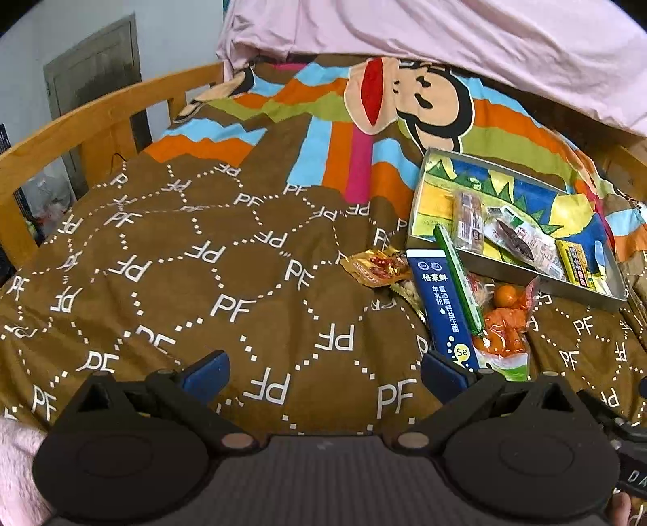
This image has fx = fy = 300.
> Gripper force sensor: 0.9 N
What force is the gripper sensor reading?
0.9 N
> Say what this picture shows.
It shows a black gripper over a bed with a brown patterned cover, where a tray and several colourful packets are lying.
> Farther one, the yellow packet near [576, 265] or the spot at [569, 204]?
the spot at [569, 204]
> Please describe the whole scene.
A bed with a wooden frame is covered by a brown cover printed with white lettering, with a colourful striped section and a cartoon face near the far end. On the right, an open box or tray holds several packaged items, and more packets and a blue box lie beside it. Black gripper parts are visible along the bottom edge.
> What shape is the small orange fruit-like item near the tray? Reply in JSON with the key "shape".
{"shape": "round"}
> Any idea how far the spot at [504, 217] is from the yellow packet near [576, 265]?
5.5 inches
